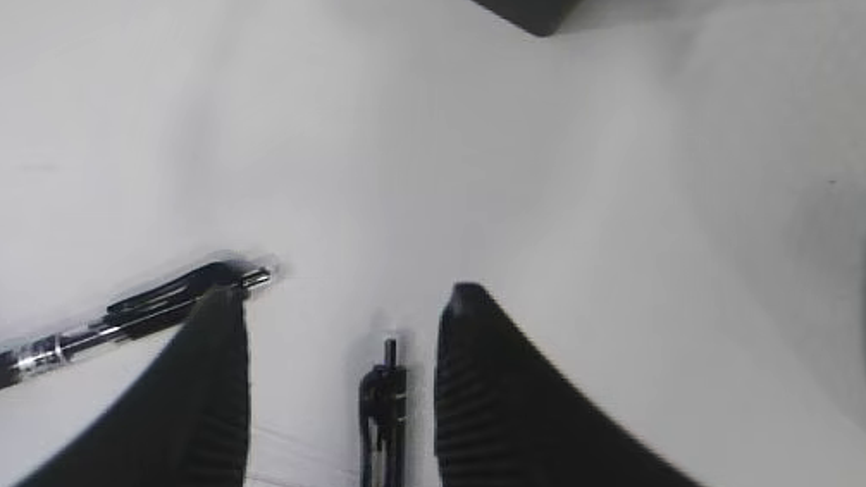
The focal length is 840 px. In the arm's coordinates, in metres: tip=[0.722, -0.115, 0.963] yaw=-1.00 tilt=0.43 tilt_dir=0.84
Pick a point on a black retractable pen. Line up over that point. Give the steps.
Black retractable pen: at (159, 308)
Spot straight below the gripper: (387, 202)
Error right in the picture ~ -0.078 m
Error up in the picture ~ -0.036 m
Picture right, in the arm's axes = (cos(yaw), sin(yaw)) = (cos(-1.00), sin(-1.00)) = (0.540, -0.841)
Picture up, in the arm's axes = (-sin(yaw), cos(yaw)) = (0.841, 0.540)
Move = error right * picture right + error up * picture up = -0.078 * (0.540, -0.841) + (-0.036) * (0.841, 0.540) = (-0.072, 0.046) m
Goal = tip + move = (0.722, -0.115) + (-0.072, 0.046) = (0.650, -0.069) m
Length of the move = sqrt((-0.072)**2 + 0.046**2) = 0.085 m
Already lined up (within 0.02 m)? 0.085 >= 0.02, so no
